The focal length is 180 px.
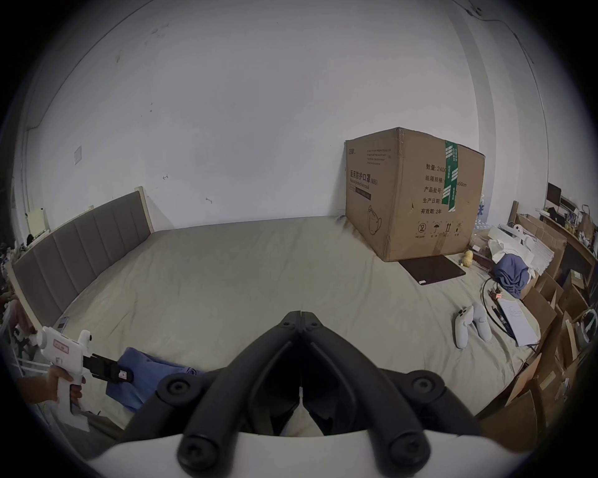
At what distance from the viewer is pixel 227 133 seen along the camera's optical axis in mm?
914

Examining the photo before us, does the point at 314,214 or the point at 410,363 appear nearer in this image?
the point at 410,363

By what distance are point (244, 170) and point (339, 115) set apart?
0.69 meters

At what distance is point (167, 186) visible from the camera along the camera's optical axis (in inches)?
39.69

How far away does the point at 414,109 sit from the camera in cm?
86.1

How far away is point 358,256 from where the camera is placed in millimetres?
679

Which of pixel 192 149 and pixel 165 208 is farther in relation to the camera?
pixel 165 208

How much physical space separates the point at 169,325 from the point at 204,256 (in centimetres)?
39.0

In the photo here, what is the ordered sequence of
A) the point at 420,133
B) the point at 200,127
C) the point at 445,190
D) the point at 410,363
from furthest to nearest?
the point at 200,127, the point at 445,190, the point at 420,133, the point at 410,363

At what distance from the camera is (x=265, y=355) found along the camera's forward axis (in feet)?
0.22

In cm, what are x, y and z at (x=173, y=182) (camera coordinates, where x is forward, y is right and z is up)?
(100.3, -88.6, 40.3)

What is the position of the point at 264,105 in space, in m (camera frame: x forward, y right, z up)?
(0.859, -0.208, 0.807)

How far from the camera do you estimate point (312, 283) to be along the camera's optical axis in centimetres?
54.6

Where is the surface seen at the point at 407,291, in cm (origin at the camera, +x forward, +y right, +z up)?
(46.8, 33.6, -16.2)

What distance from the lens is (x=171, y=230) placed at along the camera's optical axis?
3.617ft

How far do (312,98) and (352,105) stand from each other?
0.26 m

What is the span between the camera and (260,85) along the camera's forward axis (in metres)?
0.80

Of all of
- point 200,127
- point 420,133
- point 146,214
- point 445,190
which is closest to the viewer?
point 420,133

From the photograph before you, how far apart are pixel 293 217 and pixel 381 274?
750 mm

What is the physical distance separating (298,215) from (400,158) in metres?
0.79

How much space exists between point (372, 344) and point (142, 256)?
112.4 centimetres

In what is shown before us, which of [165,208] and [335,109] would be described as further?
[165,208]

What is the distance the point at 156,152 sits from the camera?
893mm
